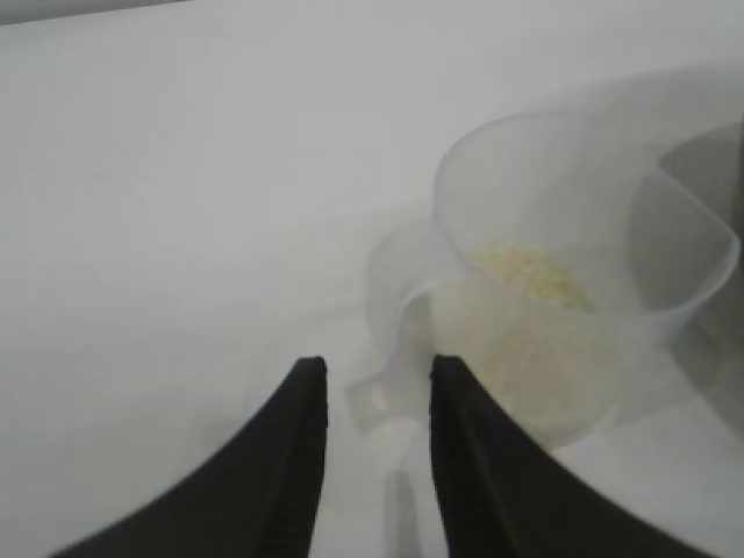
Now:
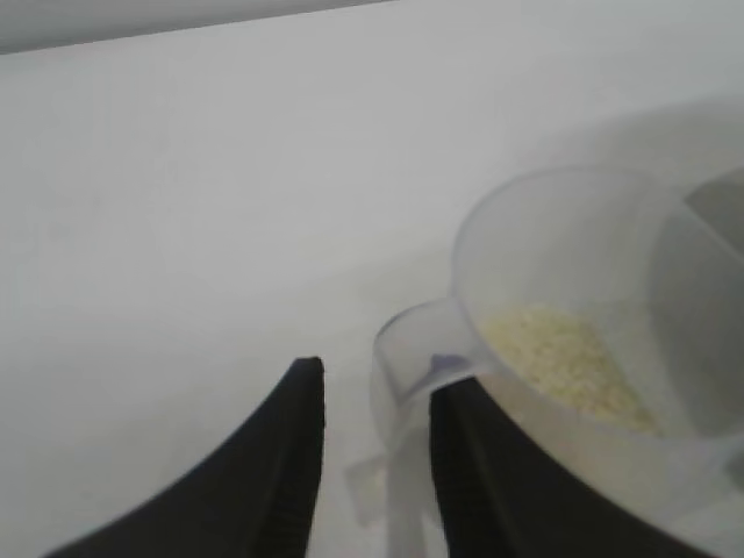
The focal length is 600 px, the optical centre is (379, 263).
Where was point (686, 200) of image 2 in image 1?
[663, 159]
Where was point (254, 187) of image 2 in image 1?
[263, 148]
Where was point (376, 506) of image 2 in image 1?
[374, 416]
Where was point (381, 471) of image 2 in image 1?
[379, 388]
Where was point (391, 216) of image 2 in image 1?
[389, 174]
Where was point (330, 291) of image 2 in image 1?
[334, 239]
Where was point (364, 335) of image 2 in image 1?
[364, 276]
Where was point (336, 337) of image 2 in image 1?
[339, 278]
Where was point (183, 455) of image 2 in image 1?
[206, 374]
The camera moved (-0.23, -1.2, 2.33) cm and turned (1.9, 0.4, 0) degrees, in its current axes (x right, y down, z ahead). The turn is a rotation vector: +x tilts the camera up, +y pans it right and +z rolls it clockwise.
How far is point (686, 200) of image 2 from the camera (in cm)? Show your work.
In image 1: (663, 159)
Lens distortion: small
Corrected for the turn = (663, 159) rotated by (-1.9, -0.4, 0) degrees = (656, 180)
Disparity in x = 656 - 686 = -30 px
Pixels from centre = 656 - 379 = 277 px
Depth = (focal length · move right - pixels from centre · move ahead) / disparity = (600 · (-0.23) - 277 · 2.33) / (-30) = (-138 - 645.41) / (-30) = -783.41 / (-30) = 26.1 cm
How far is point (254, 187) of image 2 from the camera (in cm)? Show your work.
In image 1: (263, 148)
Lens distortion: small
Corrected for the turn = (263, 148) rotated by (-1.9, -0.4, 0) degrees = (259, 168)
Disparity in y = 168 - 187 = -19 px
Pixels from centre = 168 - 263 = -95 px
Depth = (focal length · move down - pixels from centre · move ahead) / disparity = (600 · (-1.2) - (-95) · 2.33) / (-19) = (-720 - (-221.35)) / (-19) = -498.65 / (-19) = 26.2 cm
